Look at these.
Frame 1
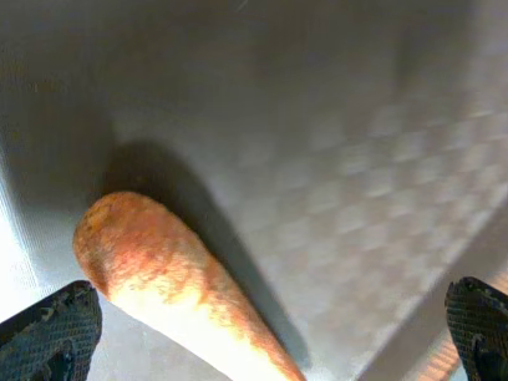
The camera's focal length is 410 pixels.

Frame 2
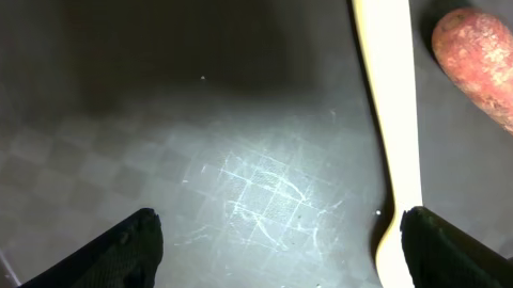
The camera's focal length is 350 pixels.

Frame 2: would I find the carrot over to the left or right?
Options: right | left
right
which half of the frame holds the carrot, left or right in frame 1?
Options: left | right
left
